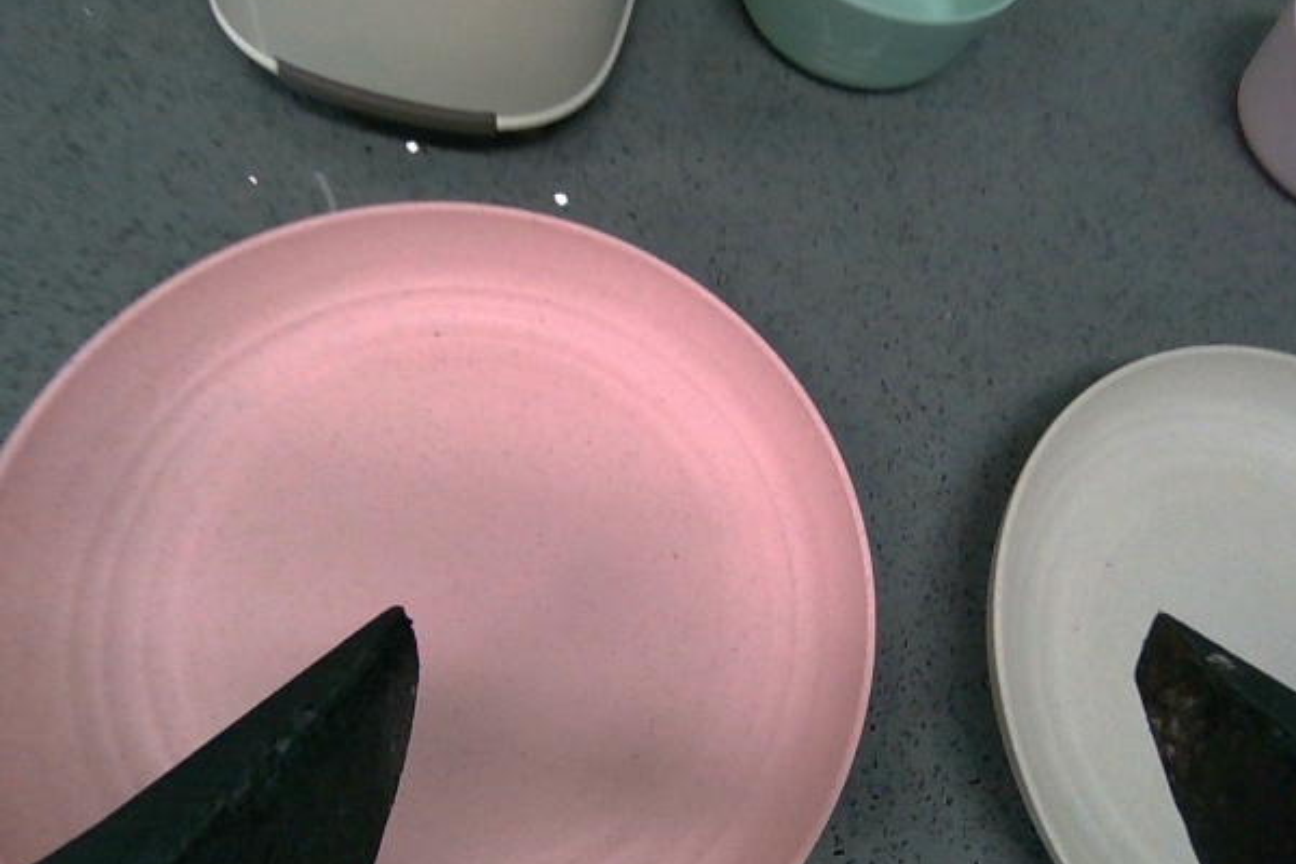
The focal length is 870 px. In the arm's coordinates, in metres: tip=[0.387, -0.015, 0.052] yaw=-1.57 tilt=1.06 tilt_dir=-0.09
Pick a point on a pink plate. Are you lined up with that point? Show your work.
Pink plate: pixel (435, 582)
Where the gripper would land if it went straight down: (629, 831)
Gap right in the image ≈ -0.058 m
Gap up in the image ≈ 0.061 m
Image right, in the arm's axes = (cos(yaw), sin(yaw)) = (cos(-1.57), sin(-1.57)) = (0.001, -1.000)
Image up, in the arm's axes = (-sin(yaw), cos(yaw)) = (1.000, 0.001)
Move = gap right × image right + gap up × image up = -0.058 × (0.001, -1.000) + 0.061 × (1.000, 0.001) = (0.061, 0.058) m
New position = tip + move = (0.387, -0.015) + (0.061, 0.058) = (0.448, 0.043) m
Length of the move = √(0.061² + 0.058²) = 0.084 m
Lined up (within 0.02 m)? 0.084 ≥ 0.02, so no
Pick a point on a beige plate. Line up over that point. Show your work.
Beige plate: pixel (1212, 605)
Where the gripper would land if it went straight down: (629, 831)
Gap right in the image ≈ 0.188 m
Gap up in the image ≈ 0.074 m
Image right, in the arm's axes = (cos(yaw), sin(yaw)) = (cos(-1.57), sin(-1.57)) = (0.001, -1.000)
Image up, in the arm's axes = (-sin(yaw), cos(yaw)) = (1.000, 0.001)
Move = gap right × image right + gap up × image up = 0.188 × (0.001, -1.000) + 0.074 × (1.000, 0.001) = (0.074, -0.188) m
New position = tip + move = (0.387, -0.015) + (0.074, -0.188) = (0.461, -0.203) m
Length of the move = √(0.074² + (-0.188)²) = 0.202 m
Lined up to begin with (within 0.02 m)? 0.202 ≥ 0.02, so no
